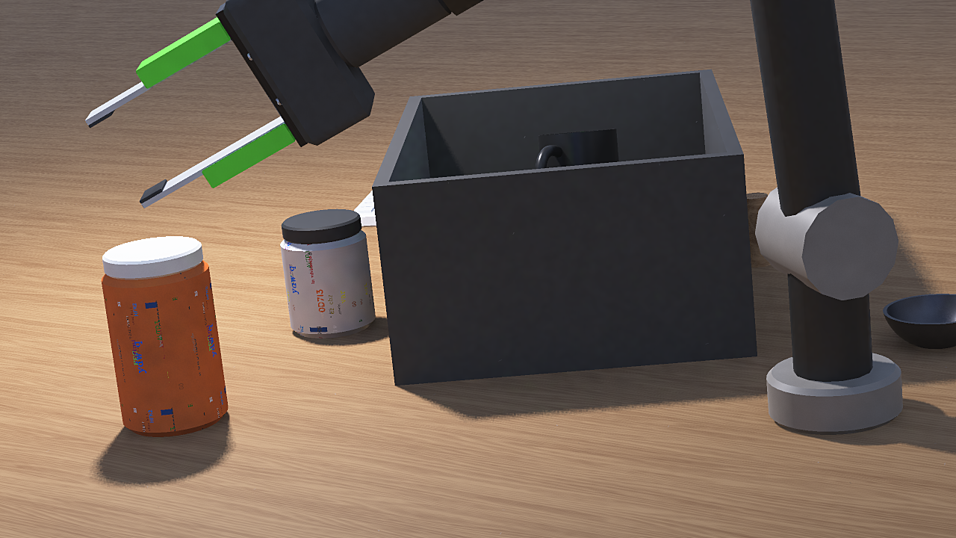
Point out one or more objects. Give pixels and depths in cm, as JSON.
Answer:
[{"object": "jar", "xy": [327, 273], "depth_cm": 184.3}]

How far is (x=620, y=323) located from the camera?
168.8 cm

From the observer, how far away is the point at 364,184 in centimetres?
247.5

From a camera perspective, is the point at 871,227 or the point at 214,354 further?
the point at 214,354

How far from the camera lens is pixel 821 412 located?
1.491 metres

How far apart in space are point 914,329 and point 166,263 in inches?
23.42

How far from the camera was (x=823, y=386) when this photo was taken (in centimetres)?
149.6

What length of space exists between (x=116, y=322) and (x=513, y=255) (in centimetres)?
32.3

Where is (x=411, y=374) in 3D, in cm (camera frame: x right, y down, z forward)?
(-5.5, 8.8, 170.8)

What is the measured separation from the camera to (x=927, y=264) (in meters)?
1.903

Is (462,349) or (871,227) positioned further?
(462,349)

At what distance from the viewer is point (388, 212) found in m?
1.673

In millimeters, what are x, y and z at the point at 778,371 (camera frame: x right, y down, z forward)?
(224, 77, 1538)

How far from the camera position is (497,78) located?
10.177 ft

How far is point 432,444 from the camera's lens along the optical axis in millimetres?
1562

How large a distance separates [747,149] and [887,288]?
0.636 m

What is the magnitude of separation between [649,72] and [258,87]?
64.0cm

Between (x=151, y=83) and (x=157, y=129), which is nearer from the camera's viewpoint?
(x=151, y=83)
